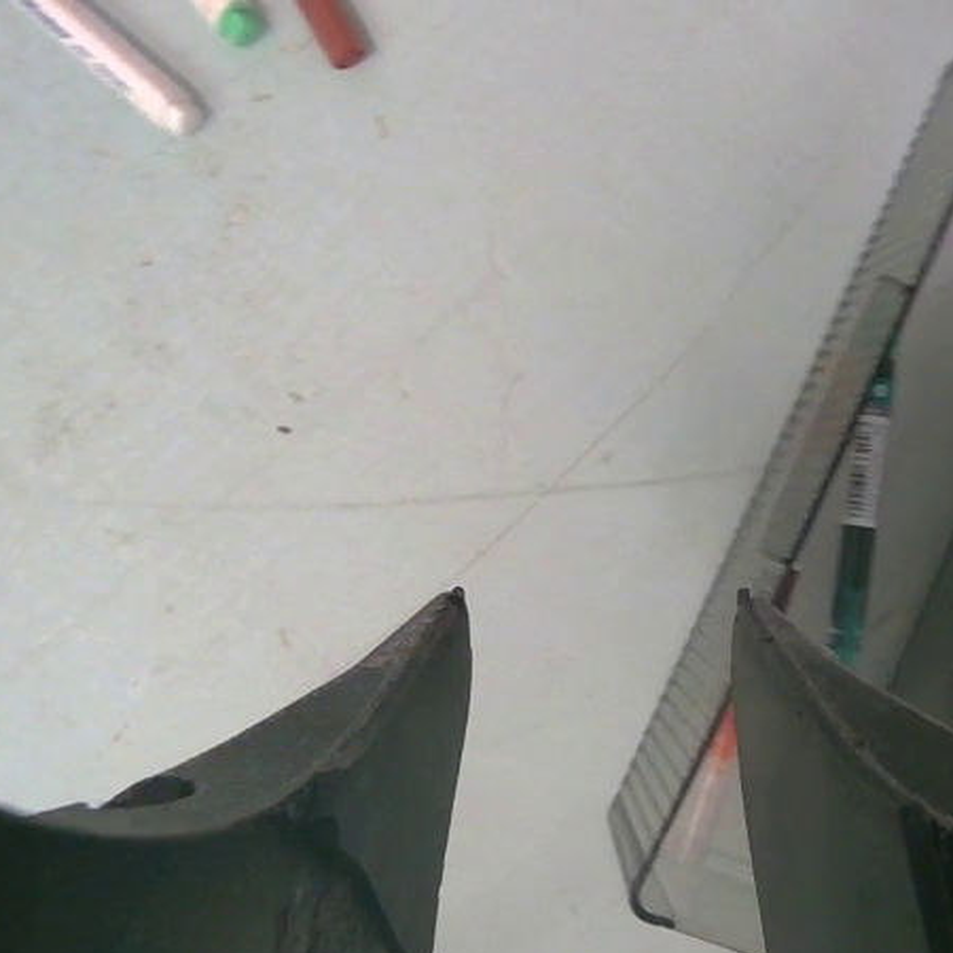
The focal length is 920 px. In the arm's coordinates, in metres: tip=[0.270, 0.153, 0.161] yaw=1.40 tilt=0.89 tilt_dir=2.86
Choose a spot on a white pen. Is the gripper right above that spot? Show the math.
White pen: pixel (117, 62)
Spot straight below the gripper: (538, 557)
Error right in the picture ≈ -0.126 m
Error up in the picture ≈ 0.150 m
Picture right, in the arm's axes = (cos(yaw), sin(yaw)) = (cos(1.40), sin(1.40)) = (0.170, 0.985)
Picture up, in the arm's axes = (-sin(yaw), cos(yaw)) = (-0.985, 0.170)
Move = error right · picture right + error up · picture up = -0.126 · (0.170, 0.985) + 0.150 · (-0.985, 0.170) = (-0.169, -0.099) m
Goal = tip + move = (0.270, 0.153) + (-0.169, -0.099) = (0.101, 0.054) m
Length of the move = √((-0.169)² + (-0.099)²) = 0.196 m
Lined up (within 0.02 m)? 0.196 ≥ 0.02, so no
